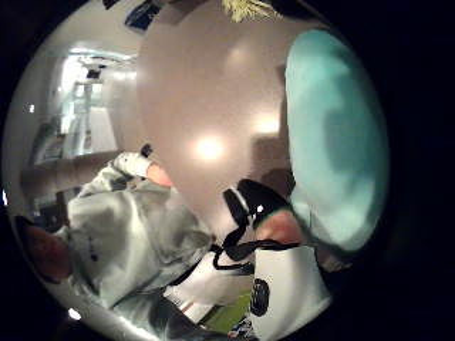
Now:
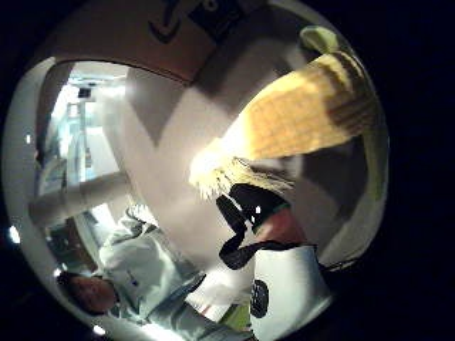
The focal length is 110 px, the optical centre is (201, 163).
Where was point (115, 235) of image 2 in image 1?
[89, 187]
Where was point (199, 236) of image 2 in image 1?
[227, 79]
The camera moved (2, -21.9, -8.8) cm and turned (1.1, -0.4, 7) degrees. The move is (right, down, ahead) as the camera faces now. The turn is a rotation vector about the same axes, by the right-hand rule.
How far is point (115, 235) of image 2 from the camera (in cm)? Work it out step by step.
Match in image 1: (89, 187)
Lens distortion: too large to triangulate
Estimated depth ≈ 39.7 cm
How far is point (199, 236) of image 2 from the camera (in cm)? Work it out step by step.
Match in image 1: (227, 79)
Lens distortion: too large to triangulate
Estimated depth ≈ 17.9 cm
